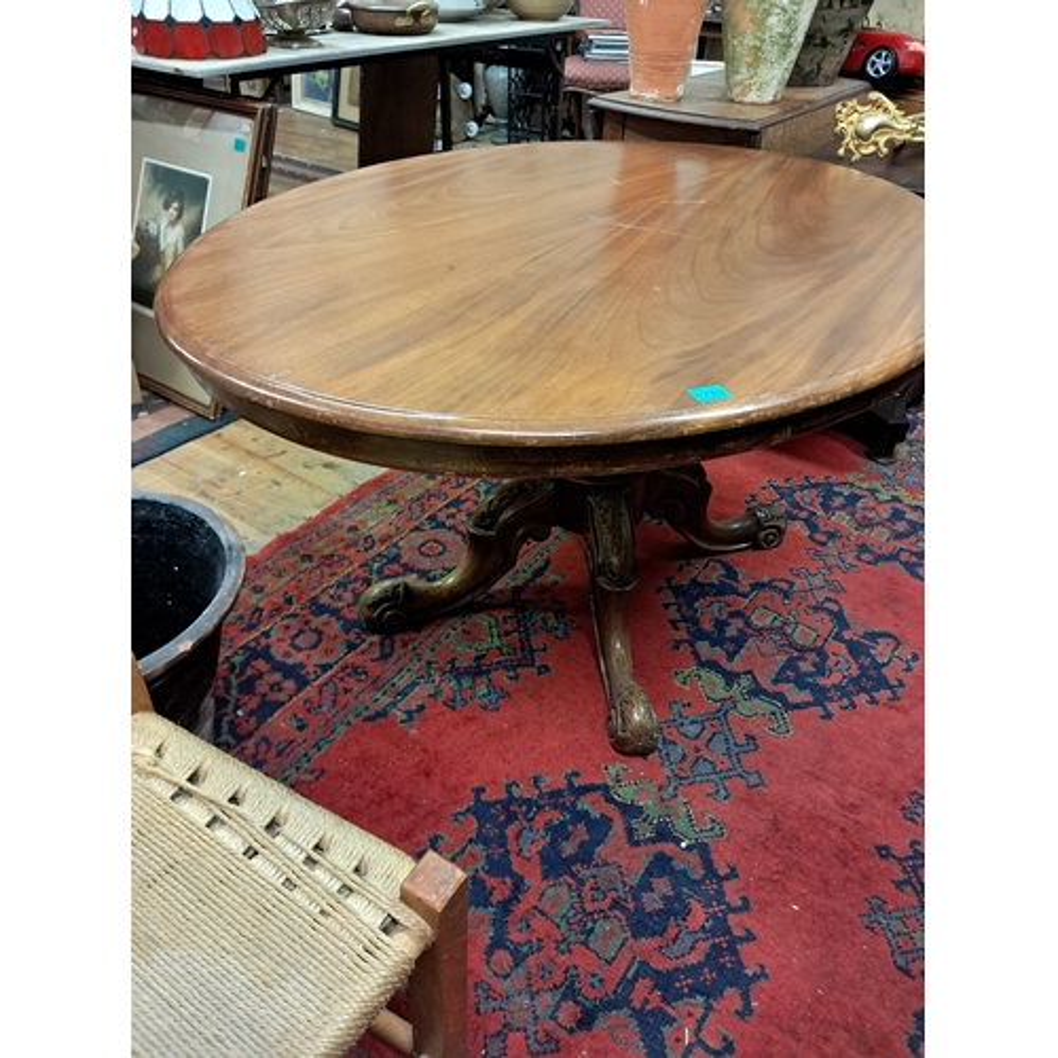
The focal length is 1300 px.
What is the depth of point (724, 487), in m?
2.799
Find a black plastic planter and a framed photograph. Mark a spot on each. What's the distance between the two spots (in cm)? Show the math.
Black plastic planter: at (180, 602), depth ≈ 211.3 cm
Framed photograph: at (183, 206), depth ≈ 307.3 cm
Gap in the image plane ≈ 91.8 cm
Depth gap = 307.3 - 211.3 = 96.0 cm
Distance = sqrt(gap in the image plane^2 + depth gap^2) = sqrt(91.8^2 + 96.0^2) = 132.8 cm
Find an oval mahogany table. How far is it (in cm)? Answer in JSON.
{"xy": [561, 339], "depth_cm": 169.9}
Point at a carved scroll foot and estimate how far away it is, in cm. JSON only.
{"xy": [614, 616], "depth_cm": 223.6}
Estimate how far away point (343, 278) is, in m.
1.807
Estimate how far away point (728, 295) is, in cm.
180.3
